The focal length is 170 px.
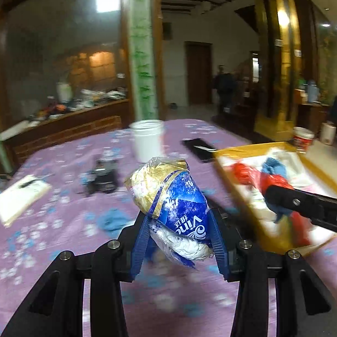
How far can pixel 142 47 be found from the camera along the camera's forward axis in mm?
1148

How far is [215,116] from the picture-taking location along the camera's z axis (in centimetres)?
344.7

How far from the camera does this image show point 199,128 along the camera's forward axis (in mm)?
707

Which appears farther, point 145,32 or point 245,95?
point 245,95

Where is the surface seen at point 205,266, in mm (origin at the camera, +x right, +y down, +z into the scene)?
(50, 137, 205)

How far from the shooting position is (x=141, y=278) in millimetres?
196

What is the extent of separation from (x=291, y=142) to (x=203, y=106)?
319.7cm

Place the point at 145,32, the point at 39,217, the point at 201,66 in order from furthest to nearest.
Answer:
the point at 201,66, the point at 145,32, the point at 39,217

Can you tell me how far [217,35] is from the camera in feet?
12.800

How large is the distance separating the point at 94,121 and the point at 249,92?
330.4 cm

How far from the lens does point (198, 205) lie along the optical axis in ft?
0.372

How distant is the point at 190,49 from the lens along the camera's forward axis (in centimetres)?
404.4

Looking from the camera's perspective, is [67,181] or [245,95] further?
[245,95]

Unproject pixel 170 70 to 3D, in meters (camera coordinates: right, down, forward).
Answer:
(0.015, -2.776, 4.217)

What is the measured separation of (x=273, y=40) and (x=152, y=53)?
152.2cm

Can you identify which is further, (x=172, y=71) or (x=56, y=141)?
(x=172, y=71)

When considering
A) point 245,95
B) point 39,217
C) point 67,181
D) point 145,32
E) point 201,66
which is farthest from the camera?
point 201,66

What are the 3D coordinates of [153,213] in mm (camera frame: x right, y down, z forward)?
(-10, 29, 108)

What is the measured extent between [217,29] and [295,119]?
13.608ft

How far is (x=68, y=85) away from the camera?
111.2cm

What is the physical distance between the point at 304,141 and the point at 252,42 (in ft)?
14.252

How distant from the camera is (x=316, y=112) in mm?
1864

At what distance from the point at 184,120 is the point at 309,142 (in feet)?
7.110
